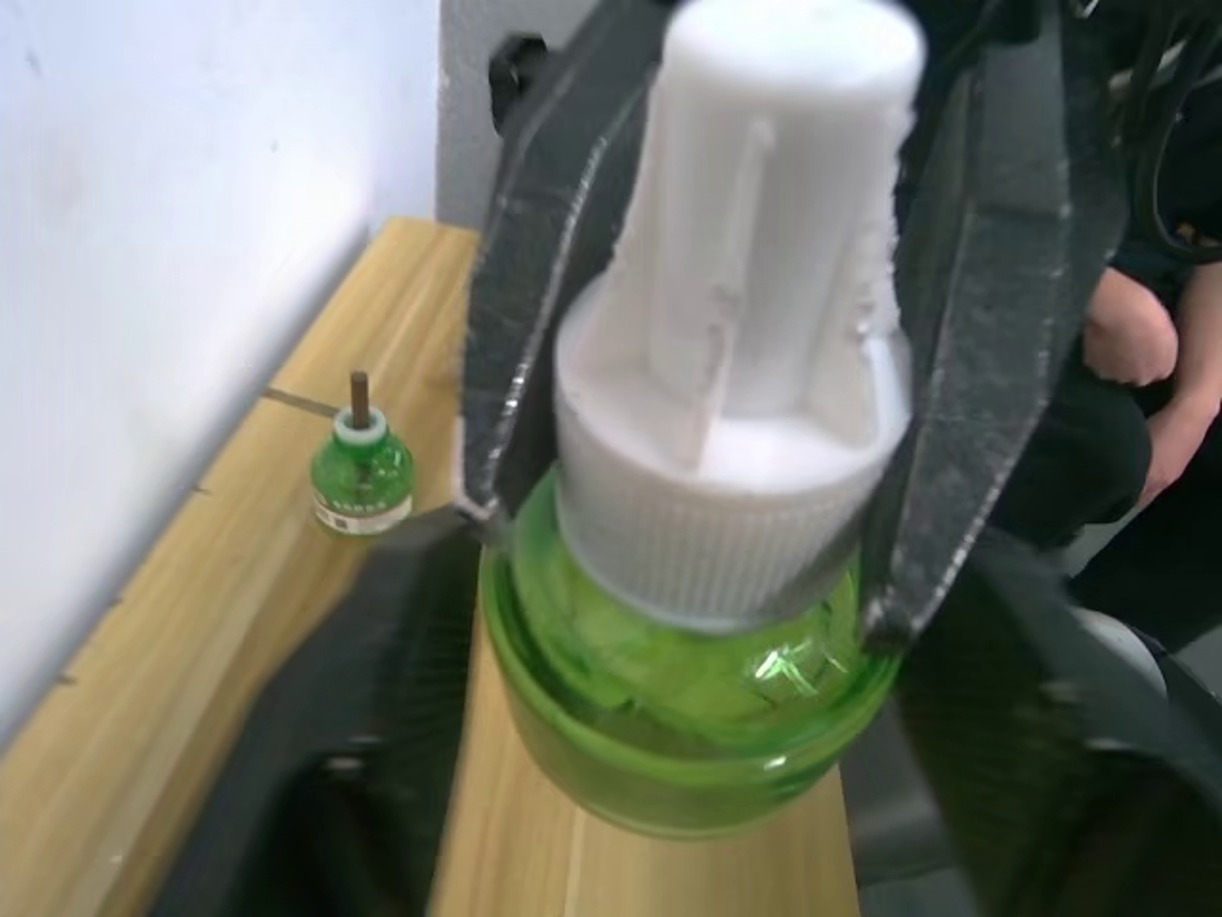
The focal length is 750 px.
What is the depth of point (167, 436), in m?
0.343
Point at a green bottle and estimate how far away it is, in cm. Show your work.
Location: (363, 472)
Endpoints: (316, 454), (411, 454)
Apparent span = 411 - 316 = 95 px
True span ≈ 4.2 cm
Depth = focal length * true span / apparent span = 750 * 4.2 / 95 = 33.2 cm
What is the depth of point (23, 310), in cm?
24.5
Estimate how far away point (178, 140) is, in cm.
31.1
